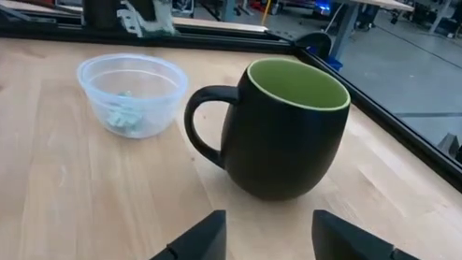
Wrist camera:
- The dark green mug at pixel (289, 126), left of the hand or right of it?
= right
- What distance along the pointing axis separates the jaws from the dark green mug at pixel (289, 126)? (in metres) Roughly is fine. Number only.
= 0.12
